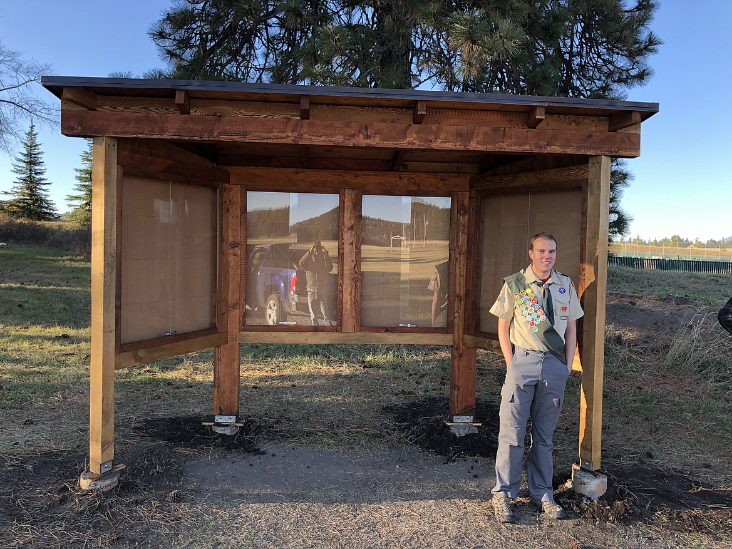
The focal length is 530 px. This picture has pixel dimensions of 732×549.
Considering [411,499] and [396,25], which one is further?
[396,25]

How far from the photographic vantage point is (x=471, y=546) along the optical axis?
311 centimetres

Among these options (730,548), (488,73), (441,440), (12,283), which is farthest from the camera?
(12,283)

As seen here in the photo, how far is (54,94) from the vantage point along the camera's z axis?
3.50 m

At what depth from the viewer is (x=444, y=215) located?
5137 millimetres

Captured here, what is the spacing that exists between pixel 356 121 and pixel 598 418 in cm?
275

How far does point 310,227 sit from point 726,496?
394 cm

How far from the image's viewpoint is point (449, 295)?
513cm

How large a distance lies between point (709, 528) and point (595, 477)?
0.70 m

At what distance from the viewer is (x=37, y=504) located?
11.2ft

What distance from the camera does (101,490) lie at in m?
3.54

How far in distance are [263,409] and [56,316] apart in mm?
7908

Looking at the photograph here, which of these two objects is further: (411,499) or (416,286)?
(416,286)

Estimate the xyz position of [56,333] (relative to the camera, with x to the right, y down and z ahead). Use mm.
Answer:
(-5699, 1096, 9763)

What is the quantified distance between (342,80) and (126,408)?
177 inches

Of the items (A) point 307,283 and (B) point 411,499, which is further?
(A) point 307,283

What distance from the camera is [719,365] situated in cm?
745

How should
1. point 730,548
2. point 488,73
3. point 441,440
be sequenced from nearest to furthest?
1. point 730,548
2. point 441,440
3. point 488,73

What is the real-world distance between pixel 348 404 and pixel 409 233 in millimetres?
2312

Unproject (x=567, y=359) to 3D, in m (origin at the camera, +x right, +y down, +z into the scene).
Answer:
(1.32, 0.55, 3.48)

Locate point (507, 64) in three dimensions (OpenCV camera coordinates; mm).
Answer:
(1848, -2746, 6919)

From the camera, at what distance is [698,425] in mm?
5677

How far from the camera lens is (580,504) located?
3573mm
